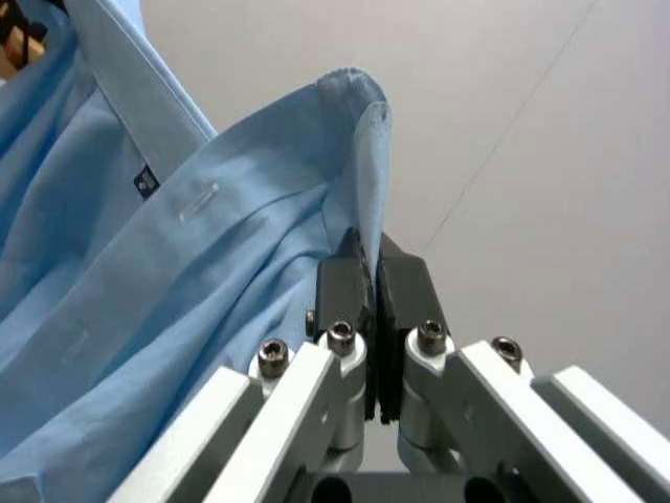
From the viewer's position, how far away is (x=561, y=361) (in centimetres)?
58.5

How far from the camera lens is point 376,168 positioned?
0.125m

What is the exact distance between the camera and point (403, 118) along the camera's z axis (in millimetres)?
870
